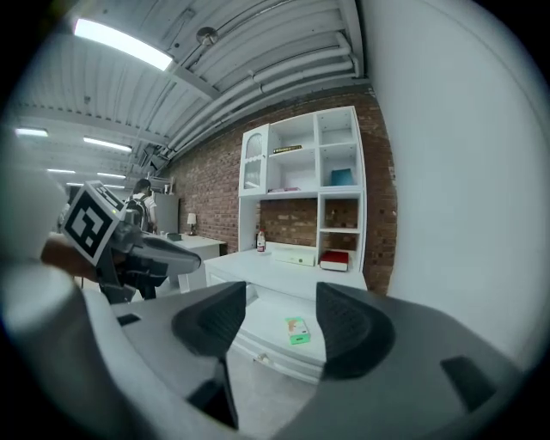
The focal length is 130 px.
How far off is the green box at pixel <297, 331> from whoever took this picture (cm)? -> approx. 40.8 centimeters
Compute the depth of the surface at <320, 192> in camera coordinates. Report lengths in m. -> approx. 0.827 meters
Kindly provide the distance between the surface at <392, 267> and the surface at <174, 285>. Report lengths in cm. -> approx. 265.8 centimeters
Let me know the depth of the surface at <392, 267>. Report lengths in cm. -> approx. 84.1 centimeters
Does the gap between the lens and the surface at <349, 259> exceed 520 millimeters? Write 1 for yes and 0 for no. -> 1
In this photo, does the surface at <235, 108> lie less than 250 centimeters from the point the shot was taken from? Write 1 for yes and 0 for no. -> 1
